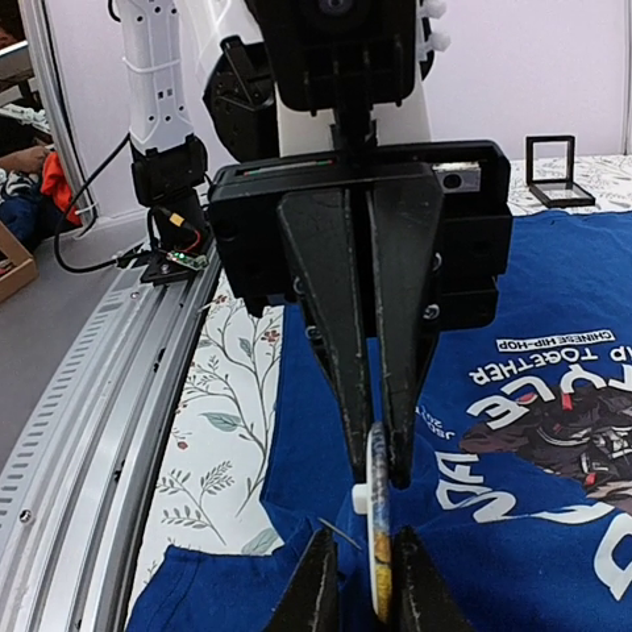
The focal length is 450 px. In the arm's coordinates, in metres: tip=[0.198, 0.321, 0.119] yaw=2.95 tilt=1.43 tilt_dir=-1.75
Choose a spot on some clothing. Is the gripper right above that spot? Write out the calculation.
Clothing: at (590, 493)
Spot straight below the gripper: below the image
Offset right in the image: about 0.108 m
Offset up in the image: about 0.067 m
Image right, in the arm's axes = (cos(yaw), sin(yaw)) = (cos(2.95), sin(2.95)) = (-0.982, 0.190)
Image up, in the arm's axes = (-sin(yaw), cos(yaw)) = (-0.190, -0.982)
Move = offset right * image right + offset up * image up = 0.108 * (-0.982, 0.190) + 0.067 * (-0.190, -0.982) = (-0.119, -0.045) m
Goal = tip + move = (0.198, 0.321) + (-0.119, -0.045) = (0.079, 0.276) m
Distance to move = sqrt((-0.119)^2 + (-0.045)^2) = 0.127 m
Lined up (within 0.02 m)? 0.127 >= 0.02, so no
